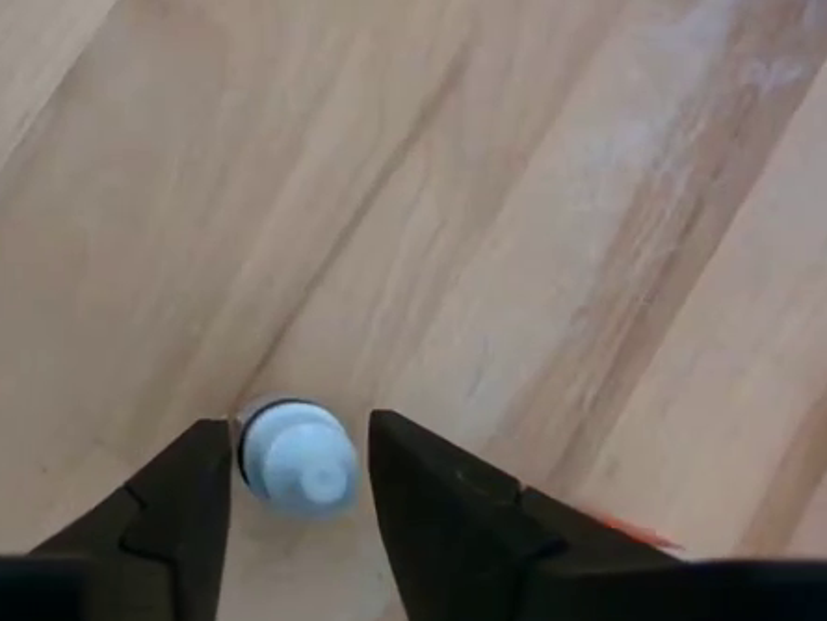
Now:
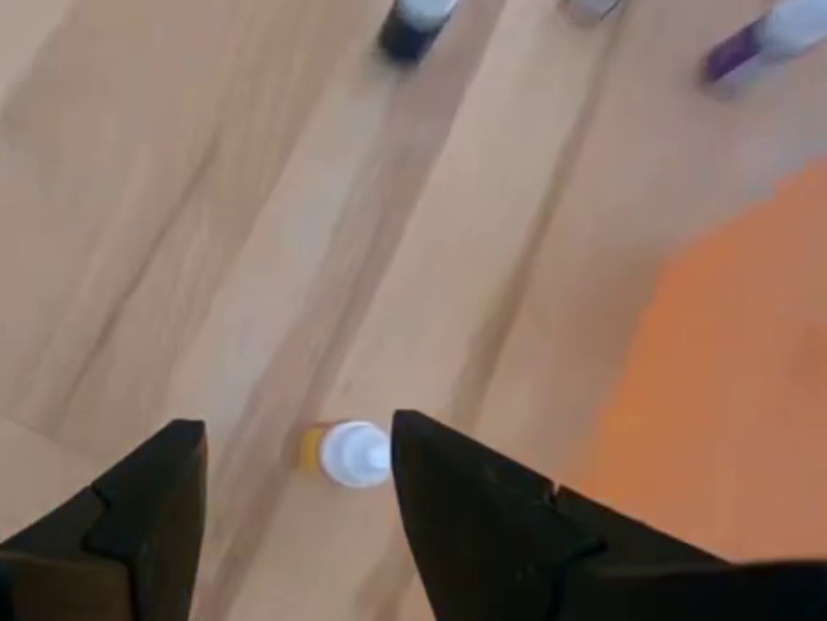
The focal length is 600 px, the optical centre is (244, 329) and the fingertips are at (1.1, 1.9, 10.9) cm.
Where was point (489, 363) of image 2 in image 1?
[819, 465]
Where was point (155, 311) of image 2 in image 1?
[349, 318]
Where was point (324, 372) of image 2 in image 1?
[584, 440]
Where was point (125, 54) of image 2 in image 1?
out of view
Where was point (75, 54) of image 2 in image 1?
out of view
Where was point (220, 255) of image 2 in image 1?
[454, 238]
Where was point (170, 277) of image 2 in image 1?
[377, 270]
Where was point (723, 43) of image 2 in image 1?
out of view
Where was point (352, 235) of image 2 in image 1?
[650, 229]
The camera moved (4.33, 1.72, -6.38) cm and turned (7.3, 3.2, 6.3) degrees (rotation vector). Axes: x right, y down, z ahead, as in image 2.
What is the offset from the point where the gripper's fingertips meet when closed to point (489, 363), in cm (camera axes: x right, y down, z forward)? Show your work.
Match in image 1: (819, 465)
Lens distortion: small
Without the rotation = (819, 465) rotated by (-7.3, -3.2, -6.3) degrees = (789, 477)
Disparity in x = 789 - 489 = 300 px
Pixels from centre = 789 - 244 = 545 px
Depth = (focal length * move right - pixels from centre * move ahead) / disparity = (600 * 4.33 - 545 * (-6.38)) / 300 = (2598 - (-3477.1)) / 300 = 6075.1 / 300 = 20.3 cm
Right of the camera = (x - centre x) * depth / focal length = (489 - 244) * 20.3 / 600 = 8.3 cm
Down from the camera = (y - centre y) * depth / focal length = (363 - 329) * 20.3 / 600 = 1.2 cm
From the fingertips = (right, down, depth) - fingertips = (8.3, 1.2, 20.3) - (1.1, 1.9, 10.9) = (7.2, -0.7, 9.4) cm
Between the fingers? no
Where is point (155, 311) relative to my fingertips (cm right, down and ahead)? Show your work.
Match in image 1: (349, 318)
Lens distortion: small
Without the rotation = (349, 318) rotated by (-7.3, -3.2, -6.3) degrees = (318, 385)
Disparity in x = 318 - 155 = 163 px
Pixels from centre = 318 - 244 = 74 px
Depth = (focal length * move right - pixels from centre * move ahead) / disparity = (600 * 4.33 - 74 * (-6.38)) / 163 = (2598 - (-472.12)) / 163 = 3070.12 / 163 = 18.8 cm
Right of the camera = (x - centre x) * depth / focal length = (155 - 244) * 18.8 / 600 = -2.8 cm
Down from the camera = (y - centre y) * depth / focal length = (311 - 329) * 18.8 / 600 = -0.6 cm
From the fingertips = (right, down, depth) - fingertips = (-2.8, -0.6, 18.8) - (1.1, 1.9, 10.9) = (-3.9, -2.5, 7.9) cm
Between the fingers? no
